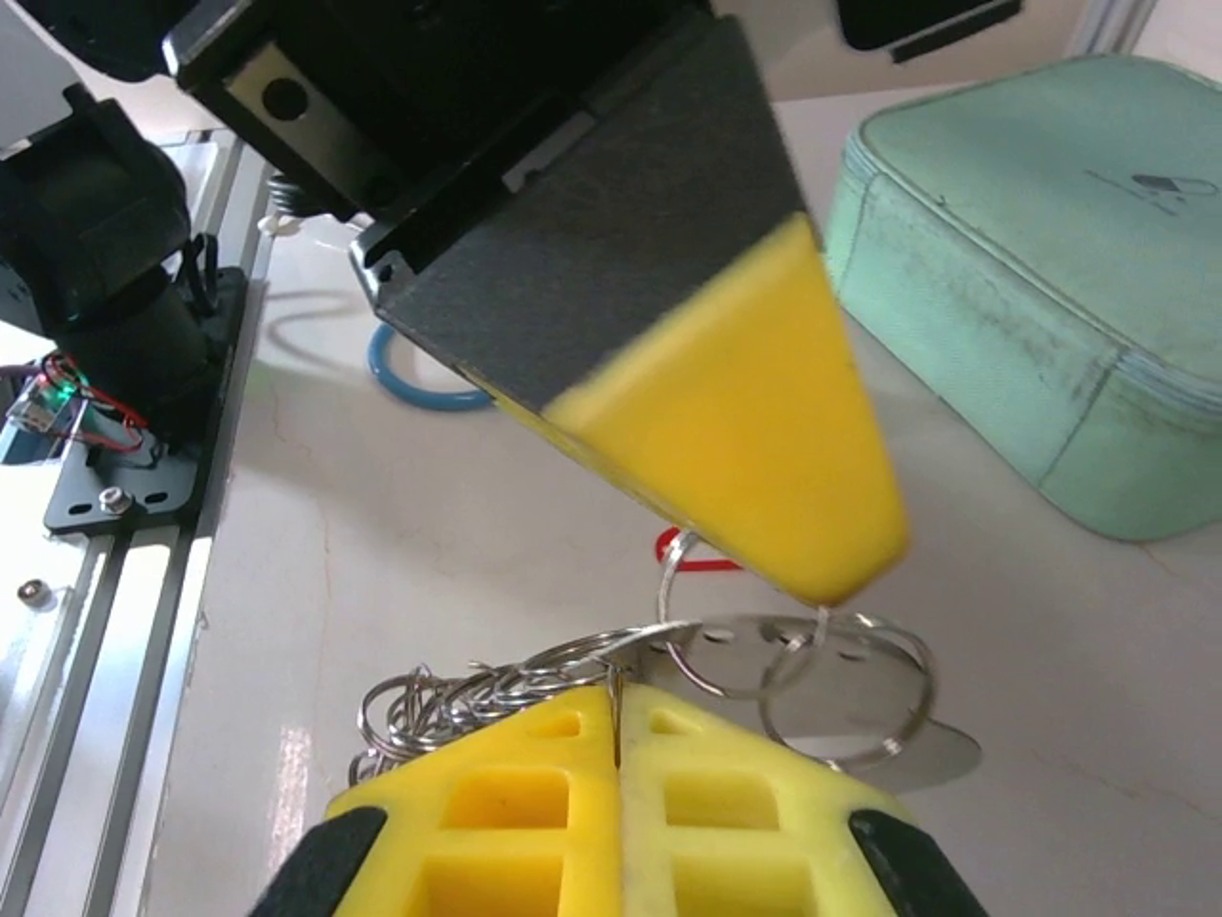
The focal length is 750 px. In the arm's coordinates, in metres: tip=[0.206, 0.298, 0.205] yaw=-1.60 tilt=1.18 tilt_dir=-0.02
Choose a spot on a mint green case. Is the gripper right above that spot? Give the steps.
Mint green case: pixel (1024, 228)
Spot straight below the gripper: below the picture
Gap right in the picture ≈ 0.186 m
Gap up in the picture ≈ 0.272 m
Picture right, in the arm's axes = (cos(yaw), sin(yaw)) = (cos(-1.60), sin(-1.60)) = (-0.029, -1.000)
Picture up, in the arm's axes = (-sin(yaw), cos(yaw)) = (1.000, -0.029)
Move = gap right × picture right + gap up × picture up = 0.186 × (-0.029, -1.000) + 0.272 × (1.000, -0.029) = (0.267, -0.194) m
Target = tip + move = (0.206, 0.298) + (0.267, -0.194) = (0.473, 0.104) m
Length of the move = √(0.267² + (-0.194)²) = 0.330 m
Lined up (within 0.02 m)? 0.330 ≥ 0.02, so no
